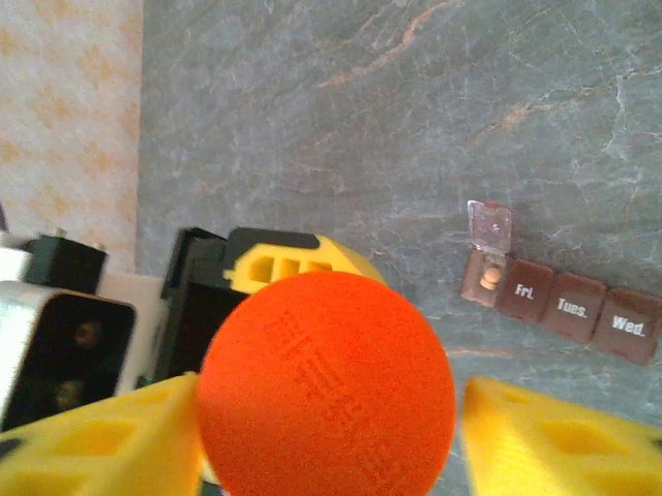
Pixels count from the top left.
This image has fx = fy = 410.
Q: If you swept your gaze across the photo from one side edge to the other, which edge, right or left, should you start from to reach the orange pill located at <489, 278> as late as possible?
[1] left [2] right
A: [1]
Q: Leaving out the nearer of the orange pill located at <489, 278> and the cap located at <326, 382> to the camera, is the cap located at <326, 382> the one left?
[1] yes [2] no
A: [2]
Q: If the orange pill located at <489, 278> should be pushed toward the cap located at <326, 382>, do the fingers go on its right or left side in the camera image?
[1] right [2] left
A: [1]
